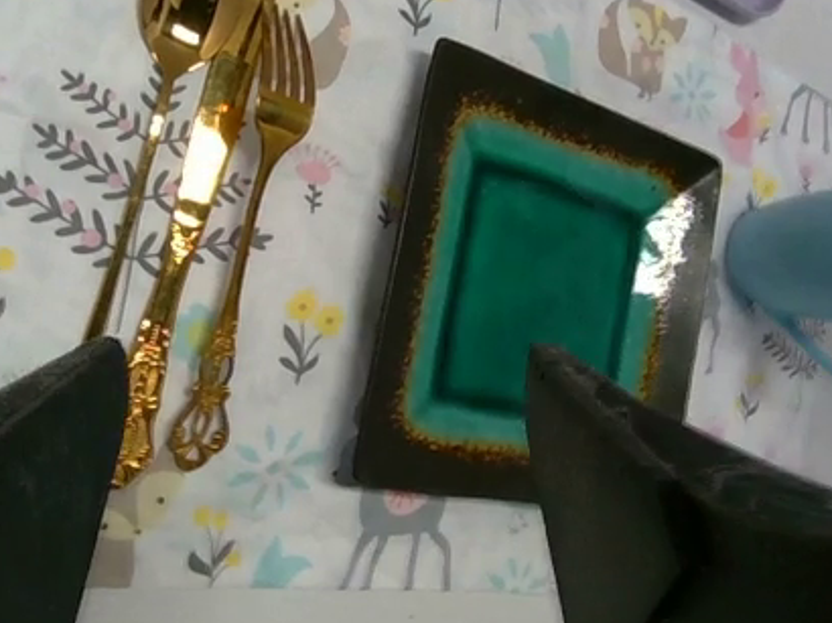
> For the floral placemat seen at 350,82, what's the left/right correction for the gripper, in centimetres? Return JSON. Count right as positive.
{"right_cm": 0.3}
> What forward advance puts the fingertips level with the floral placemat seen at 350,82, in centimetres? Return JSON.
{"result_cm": 21.5}
